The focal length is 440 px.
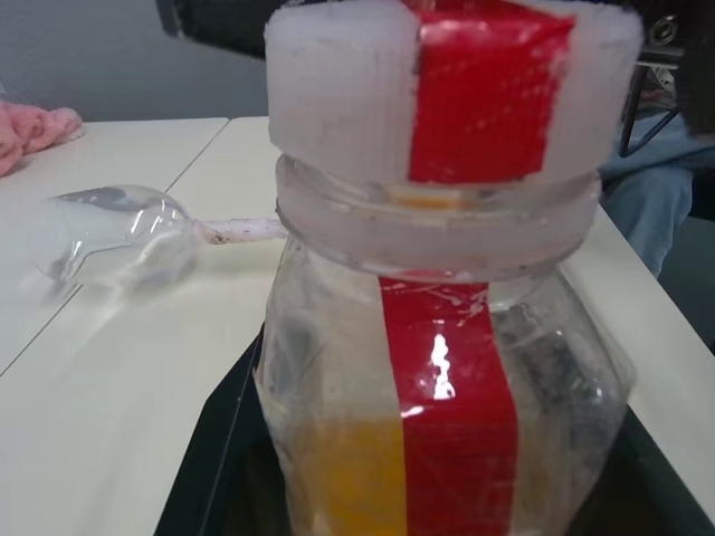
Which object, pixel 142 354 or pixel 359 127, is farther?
pixel 142 354

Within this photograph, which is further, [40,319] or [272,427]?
[40,319]

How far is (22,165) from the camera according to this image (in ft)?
1.686

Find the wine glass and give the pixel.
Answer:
[118,236]

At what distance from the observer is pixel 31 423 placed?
22.0cm

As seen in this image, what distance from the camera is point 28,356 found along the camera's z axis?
25.6cm

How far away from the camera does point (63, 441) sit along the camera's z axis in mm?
211

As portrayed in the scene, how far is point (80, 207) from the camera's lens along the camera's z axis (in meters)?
0.271

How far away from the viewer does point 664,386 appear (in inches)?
8.66

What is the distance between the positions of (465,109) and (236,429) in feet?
0.184

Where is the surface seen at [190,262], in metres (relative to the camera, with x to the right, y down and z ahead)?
(-0.124, -0.006, 0.320)

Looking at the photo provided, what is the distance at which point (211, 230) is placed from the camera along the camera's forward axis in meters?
0.278

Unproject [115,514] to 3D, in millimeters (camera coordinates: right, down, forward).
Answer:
(-102, 102, 182)

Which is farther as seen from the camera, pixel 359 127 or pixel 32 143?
pixel 32 143

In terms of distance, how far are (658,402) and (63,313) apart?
34.9 cm

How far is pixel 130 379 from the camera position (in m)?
0.240

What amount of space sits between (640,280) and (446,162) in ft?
0.914

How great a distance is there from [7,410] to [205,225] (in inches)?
5.68
